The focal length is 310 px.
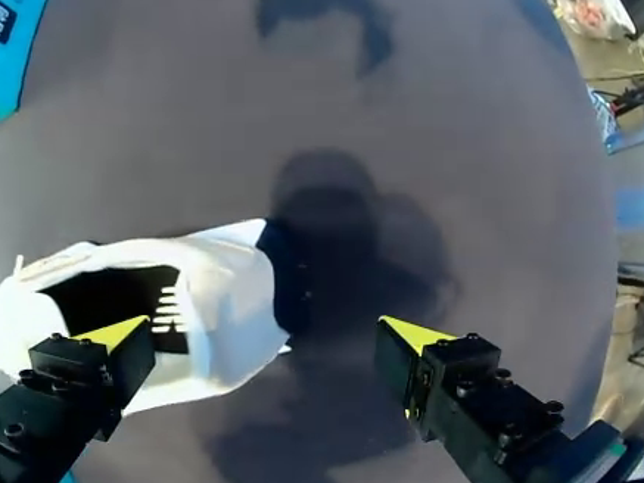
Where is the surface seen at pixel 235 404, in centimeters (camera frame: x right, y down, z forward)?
(-6.2, 13.0, 21.5)

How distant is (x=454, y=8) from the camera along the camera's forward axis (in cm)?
21.3

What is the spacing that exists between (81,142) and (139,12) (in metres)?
0.15

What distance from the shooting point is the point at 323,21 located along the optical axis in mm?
211

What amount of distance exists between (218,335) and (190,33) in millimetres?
250

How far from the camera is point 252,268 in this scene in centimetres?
13.1

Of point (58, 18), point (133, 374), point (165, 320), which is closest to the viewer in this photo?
point (133, 374)

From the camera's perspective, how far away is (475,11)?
0.699ft

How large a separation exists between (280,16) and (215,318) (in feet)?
0.79

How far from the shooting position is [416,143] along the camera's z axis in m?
0.21

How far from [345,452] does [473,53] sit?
1.156ft

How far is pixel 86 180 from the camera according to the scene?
0.21m

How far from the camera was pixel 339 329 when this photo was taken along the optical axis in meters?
0.22

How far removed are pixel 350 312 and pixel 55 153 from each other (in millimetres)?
299

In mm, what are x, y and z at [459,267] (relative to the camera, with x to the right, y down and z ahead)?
(103, 21, 217)

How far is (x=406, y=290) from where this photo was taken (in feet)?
0.71

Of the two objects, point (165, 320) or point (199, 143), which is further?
point (199, 143)

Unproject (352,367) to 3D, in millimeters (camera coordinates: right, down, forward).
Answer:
(25, 93, 217)

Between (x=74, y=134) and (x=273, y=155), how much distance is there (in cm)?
19.4

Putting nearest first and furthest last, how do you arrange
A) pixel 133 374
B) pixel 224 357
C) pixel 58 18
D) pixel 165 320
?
1. pixel 133 374
2. pixel 224 357
3. pixel 165 320
4. pixel 58 18

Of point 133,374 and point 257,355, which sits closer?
point 133,374

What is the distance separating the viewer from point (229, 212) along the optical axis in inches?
8.35

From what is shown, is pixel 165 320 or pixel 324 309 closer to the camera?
pixel 165 320
